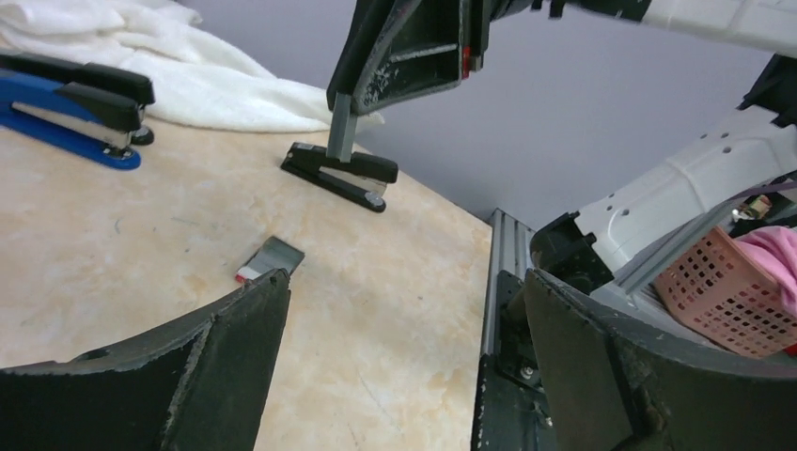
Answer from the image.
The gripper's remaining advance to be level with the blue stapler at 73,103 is 0.236 m.
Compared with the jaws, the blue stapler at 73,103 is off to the left.
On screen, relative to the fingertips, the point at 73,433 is lower.
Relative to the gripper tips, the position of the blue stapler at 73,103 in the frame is higher.
